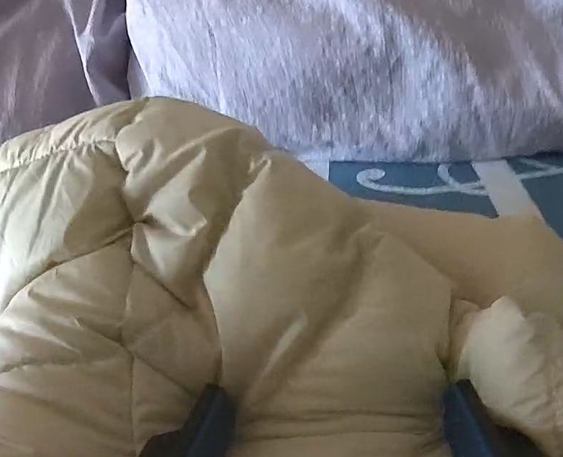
How far is the pillows at pixel x=416, y=0 from me, looking through this camera? Use a full sentence.
The distance between the lens and the pillows at pixel x=416, y=0 is 0.238 meters.
How far is point x=476, y=111 from me, looking through this camera? Use a full sentence.
From where the picture was taken, point x=476, y=111 is about 0.258 meters away.
So is point x=280, y=422 further from the camera than 0.051 meters, would you say?
Yes.
If you stretched a string from point x=207, y=339 straight to the pillows at pixel x=416, y=0, how long would it be? Use a full sentence.
Point x=207, y=339 and the pillows at pixel x=416, y=0 are 0.234 meters apart.
What's the distance from my viewpoint to point x=207, y=339? Use a full sentence.
The image puts point x=207, y=339 at a depth of 0.111 meters.
